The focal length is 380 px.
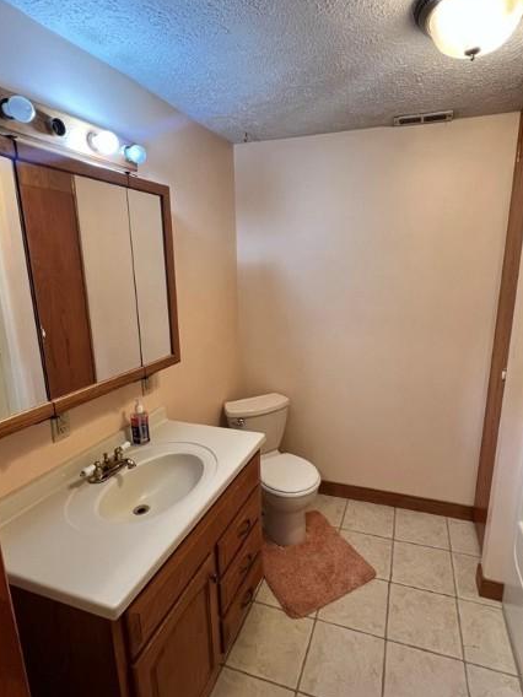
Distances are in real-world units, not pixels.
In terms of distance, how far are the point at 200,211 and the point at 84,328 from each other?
98 cm

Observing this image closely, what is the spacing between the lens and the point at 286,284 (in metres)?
2.38

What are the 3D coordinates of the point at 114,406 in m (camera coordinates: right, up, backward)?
(-0.59, -0.24, -1.58)

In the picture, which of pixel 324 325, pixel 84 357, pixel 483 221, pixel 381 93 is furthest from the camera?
pixel 324 325

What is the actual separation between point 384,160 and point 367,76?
0.61 m

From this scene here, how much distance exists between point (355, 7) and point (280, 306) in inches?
60.3

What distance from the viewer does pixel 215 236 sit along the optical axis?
2.20 meters

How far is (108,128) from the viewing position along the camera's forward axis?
1.47 m

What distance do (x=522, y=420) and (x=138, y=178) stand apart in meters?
1.91

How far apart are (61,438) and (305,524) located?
1.51 m

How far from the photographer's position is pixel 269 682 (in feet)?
4.90

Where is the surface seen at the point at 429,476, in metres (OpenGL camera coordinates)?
(1.07, -0.81, -2.33)

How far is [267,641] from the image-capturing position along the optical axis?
1.66m

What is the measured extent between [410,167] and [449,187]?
0.77ft

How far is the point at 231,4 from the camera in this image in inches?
42.9

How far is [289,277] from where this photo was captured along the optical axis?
93.2 inches

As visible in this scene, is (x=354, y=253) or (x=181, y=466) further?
(x=354, y=253)

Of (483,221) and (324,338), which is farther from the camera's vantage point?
(324,338)

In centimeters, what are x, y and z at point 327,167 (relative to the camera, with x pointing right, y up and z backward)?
(38, 103, -216)

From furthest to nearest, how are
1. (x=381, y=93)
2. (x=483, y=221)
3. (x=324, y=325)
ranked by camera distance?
(x=324, y=325), (x=483, y=221), (x=381, y=93)

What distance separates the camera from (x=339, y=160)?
6.96ft

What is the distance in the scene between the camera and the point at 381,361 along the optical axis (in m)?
2.28

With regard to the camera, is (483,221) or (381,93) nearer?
(381,93)
